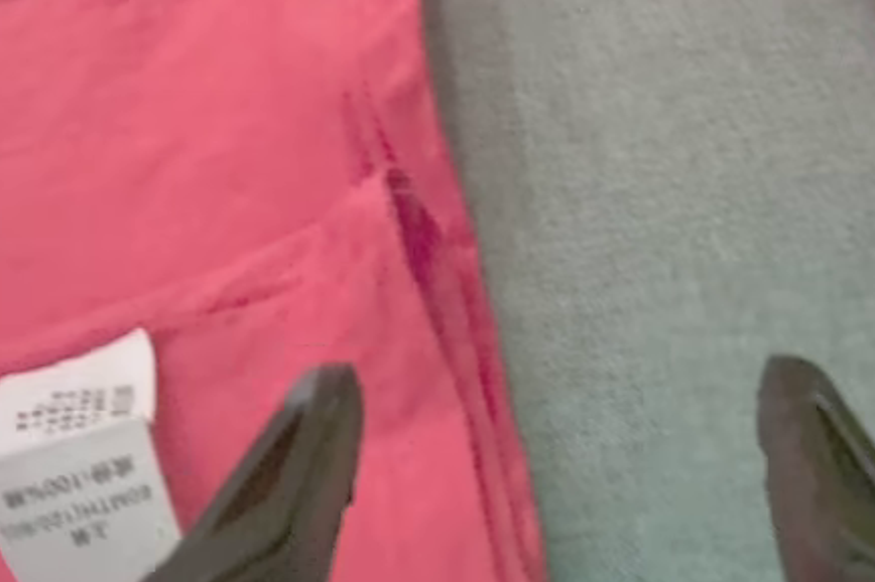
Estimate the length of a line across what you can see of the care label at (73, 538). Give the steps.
Physical span ~ 2.5 cm
Opposite edges: (5, 559), (171, 509)
Span in the image = sqrt((171 - 5)**2 + (559 - 509)**2) = 173 px
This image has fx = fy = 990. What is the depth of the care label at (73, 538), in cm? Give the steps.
Distance from the camera = focal length * physical span / span in the image = 990 * 2.5 / 173 = 14.3 cm
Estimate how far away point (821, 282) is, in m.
0.17
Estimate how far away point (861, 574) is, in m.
0.08
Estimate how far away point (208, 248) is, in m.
0.19
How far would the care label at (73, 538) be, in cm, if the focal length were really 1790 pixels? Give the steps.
Distance from the camera = focal length * physical span / span in the image = 1790 * 2.5 / 173 = 25.9 cm
